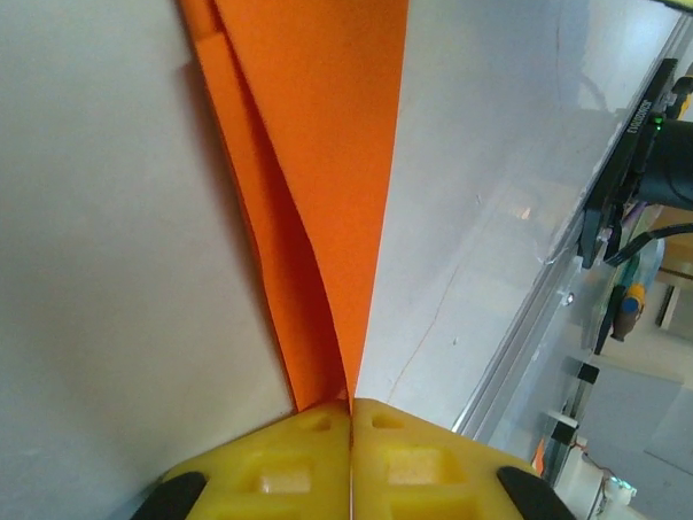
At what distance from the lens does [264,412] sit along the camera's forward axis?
0.08 meters

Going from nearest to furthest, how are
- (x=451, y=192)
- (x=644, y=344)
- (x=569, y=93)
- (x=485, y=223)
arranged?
1. (x=451, y=192)
2. (x=485, y=223)
3. (x=569, y=93)
4. (x=644, y=344)

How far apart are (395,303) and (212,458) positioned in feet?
0.17

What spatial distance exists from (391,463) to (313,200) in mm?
43

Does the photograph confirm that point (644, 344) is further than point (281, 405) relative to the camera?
Yes

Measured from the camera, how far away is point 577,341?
21.11 inches

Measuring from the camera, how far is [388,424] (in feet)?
0.27

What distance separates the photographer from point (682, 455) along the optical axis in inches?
94.60

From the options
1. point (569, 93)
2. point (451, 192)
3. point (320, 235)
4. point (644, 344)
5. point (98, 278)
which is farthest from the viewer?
point (644, 344)

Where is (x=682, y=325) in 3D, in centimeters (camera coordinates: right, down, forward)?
(170.6, 33.2, 228.7)

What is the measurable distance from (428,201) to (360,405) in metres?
0.05

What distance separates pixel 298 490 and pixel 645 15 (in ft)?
0.95

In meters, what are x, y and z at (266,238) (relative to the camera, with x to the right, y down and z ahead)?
(-0.011, -0.003, 0.061)

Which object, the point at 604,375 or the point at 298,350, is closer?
the point at 298,350

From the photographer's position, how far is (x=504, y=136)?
0.13m

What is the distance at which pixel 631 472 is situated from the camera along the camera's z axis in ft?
8.53

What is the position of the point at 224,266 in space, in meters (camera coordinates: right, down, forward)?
(-0.016, 0.001, 0.060)

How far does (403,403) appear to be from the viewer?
132 mm

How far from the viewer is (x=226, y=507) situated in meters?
0.06

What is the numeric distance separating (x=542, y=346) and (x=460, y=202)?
0.23 meters

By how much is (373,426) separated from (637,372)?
8.766 ft

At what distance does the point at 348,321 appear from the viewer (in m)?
0.08

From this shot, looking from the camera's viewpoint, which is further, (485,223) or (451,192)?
(485,223)
